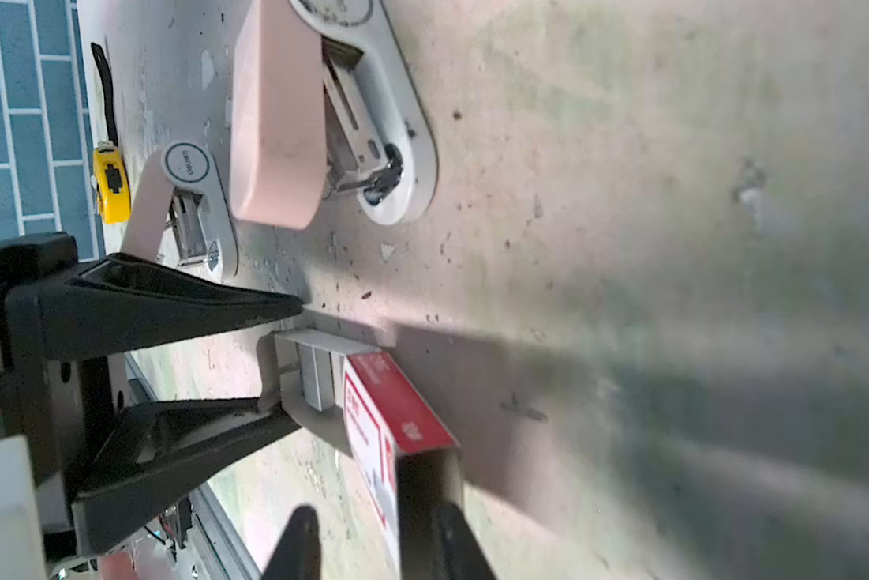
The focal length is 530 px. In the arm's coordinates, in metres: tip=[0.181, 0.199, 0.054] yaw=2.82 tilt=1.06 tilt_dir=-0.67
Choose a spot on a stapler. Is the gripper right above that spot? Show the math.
Stapler: at (278, 116)
Spot straight below the gripper: (402, 513)
Offset right in the image ≈ -0.034 m
Offset up in the image ≈ 0.069 m
Image right, in the arm's axes = (cos(yaw), sin(yaw)) = (cos(2.82), sin(2.82)) = (-0.949, 0.316)
Image up, in the arm's axes = (-sin(yaw), cos(yaw)) = (-0.316, -0.949)
Move = offset right × image right + offset up × image up = -0.034 × (-0.949, 0.316) + 0.069 × (-0.316, -0.949) = (0.010, -0.076) m
New position = tip + move = (0.181, 0.199) + (0.010, -0.076) = (0.191, 0.123) m
Length of the move = √(0.010² + (-0.076)²) = 0.077 m
Lined up (within 0.02 m)? 0.077 ≥ 0.02, so no
